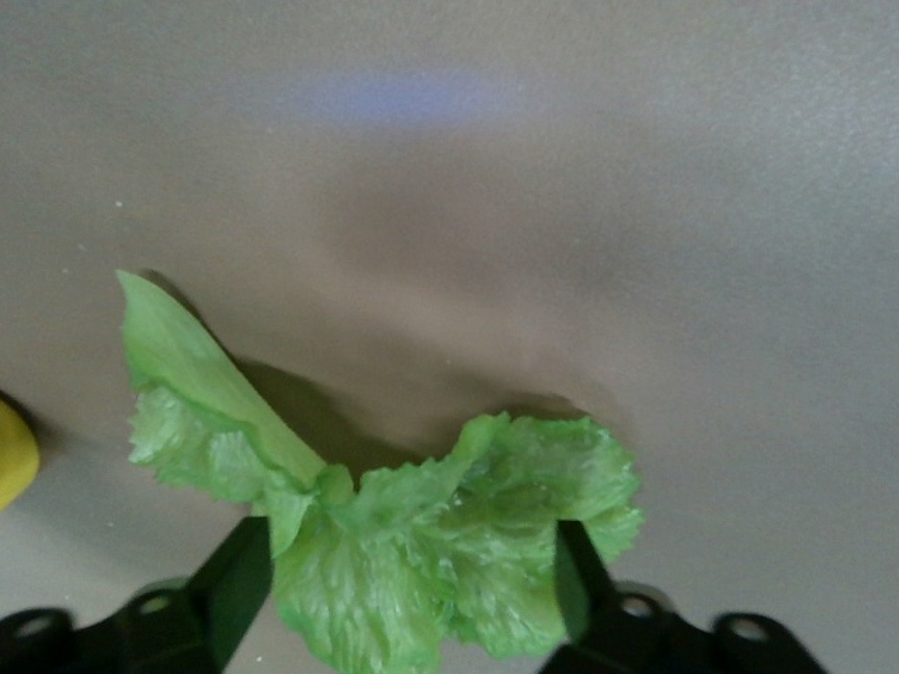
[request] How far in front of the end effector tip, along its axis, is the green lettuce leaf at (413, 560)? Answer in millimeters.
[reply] about 6 millimeters
